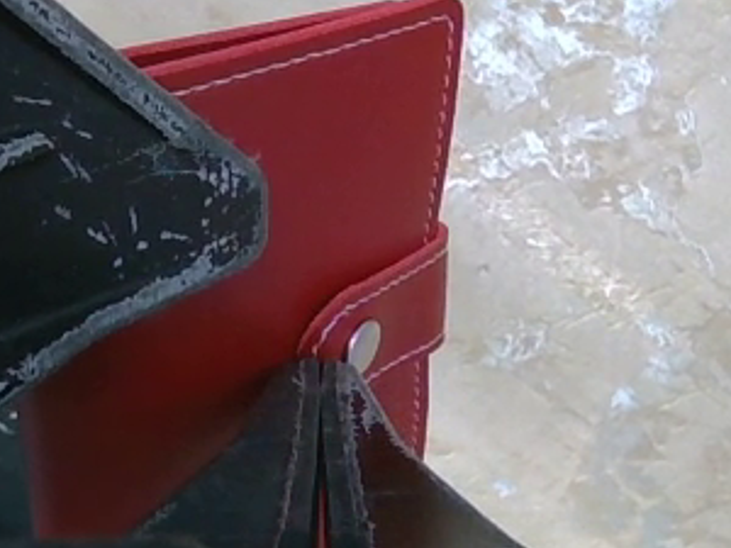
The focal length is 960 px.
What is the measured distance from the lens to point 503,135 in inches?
13.10

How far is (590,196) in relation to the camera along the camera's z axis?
0.34 meters

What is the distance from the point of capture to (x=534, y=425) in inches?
13.79

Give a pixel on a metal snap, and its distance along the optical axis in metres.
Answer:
(369, 342), 0.159 metres

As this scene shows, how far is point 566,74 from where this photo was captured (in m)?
0.33

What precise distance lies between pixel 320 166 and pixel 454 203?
0.658 ft

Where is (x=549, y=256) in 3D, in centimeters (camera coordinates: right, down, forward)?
(6.5, -0.6, 34.1)

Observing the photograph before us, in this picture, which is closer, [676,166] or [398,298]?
[398,298]

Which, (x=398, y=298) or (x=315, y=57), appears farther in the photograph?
(x=398, y=298)

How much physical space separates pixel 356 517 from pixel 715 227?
0.29 m

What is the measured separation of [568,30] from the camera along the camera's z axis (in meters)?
0.33

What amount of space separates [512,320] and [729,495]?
11.0cm

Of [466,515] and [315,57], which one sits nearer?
[466,515]

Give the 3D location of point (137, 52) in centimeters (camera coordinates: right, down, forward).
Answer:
(-2.9, -2.8, 11.9)

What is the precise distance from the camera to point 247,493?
0.300ft

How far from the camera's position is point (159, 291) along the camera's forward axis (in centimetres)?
11.1

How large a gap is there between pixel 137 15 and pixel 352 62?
202mm

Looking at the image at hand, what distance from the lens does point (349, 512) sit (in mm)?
88
